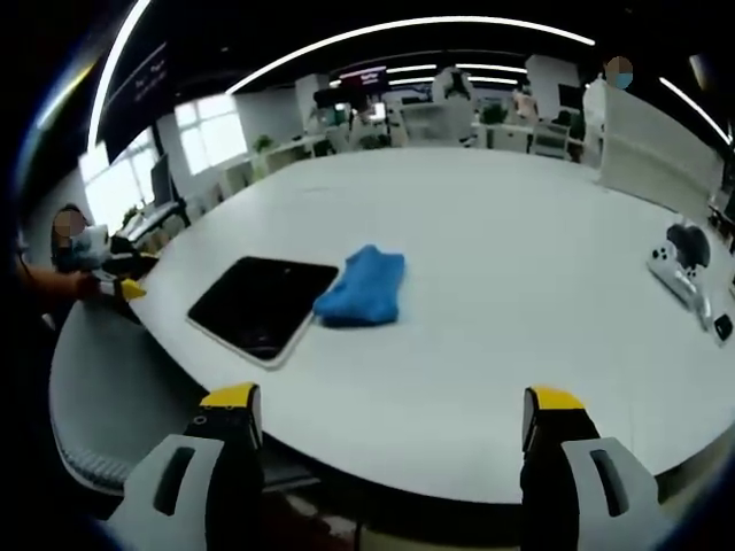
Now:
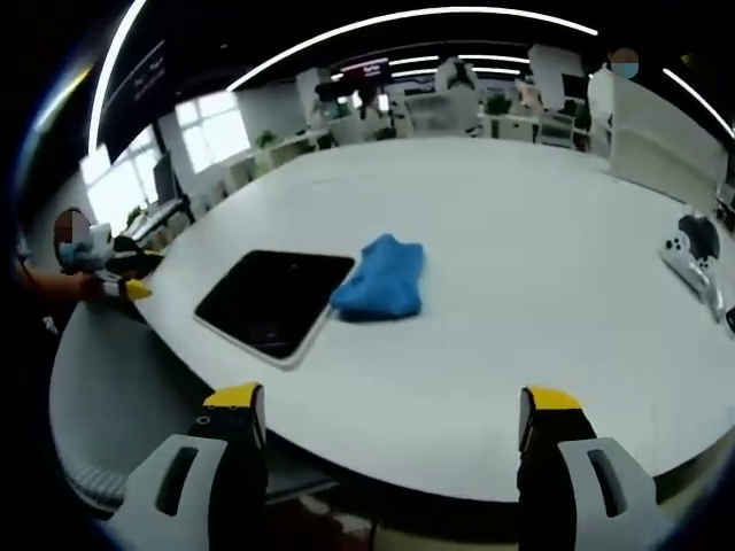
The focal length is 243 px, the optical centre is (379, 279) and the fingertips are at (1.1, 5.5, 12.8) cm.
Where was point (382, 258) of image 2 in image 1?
[365, 268]
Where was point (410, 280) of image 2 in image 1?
[390, 289]
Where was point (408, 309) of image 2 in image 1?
[385, 316]
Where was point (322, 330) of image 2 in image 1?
[304, 335]
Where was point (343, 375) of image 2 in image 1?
[324, 378]
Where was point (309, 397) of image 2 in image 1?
[293, 398]
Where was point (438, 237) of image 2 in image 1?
[421, 247]
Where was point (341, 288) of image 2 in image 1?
[324, 296]
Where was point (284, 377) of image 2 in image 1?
[270, 378]
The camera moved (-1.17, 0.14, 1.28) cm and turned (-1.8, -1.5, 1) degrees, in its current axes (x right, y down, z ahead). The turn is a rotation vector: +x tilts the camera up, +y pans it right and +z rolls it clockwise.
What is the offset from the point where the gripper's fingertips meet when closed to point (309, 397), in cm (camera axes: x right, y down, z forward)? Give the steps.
In image 1: (293, 398)
Lens distortion: too large to triangulate
Estimated depth ≈ 18.1 cm
Right of the camera ≈ -5.9 cm
Down from the camera ≈ 10.0 cm
From the fingertips = (right, down, depth) − fingertips = (-5.9, 10.0, 18.1) − (1.1, 5.5, 12.8) = (-7.0, 4.5, 5.3) cm
Would closing now pinch that exact spot? no
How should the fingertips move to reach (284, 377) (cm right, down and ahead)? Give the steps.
In image 1: (270, 378)
Lens distortion: too large to triangulate
Estimated depth ≈ 19.9 cm
Right of the camera ≈ -8.8 cm
Down from the camera ≈ 9.0 cm
From the fingertips = (right, down, depth) − fingertips = (-8.8, 9.0, 19.9) − (1.1, 5.5, 12.8) = (-9.9, 3.5, 7.1) cm
Would closing now pinch that exact spot? no
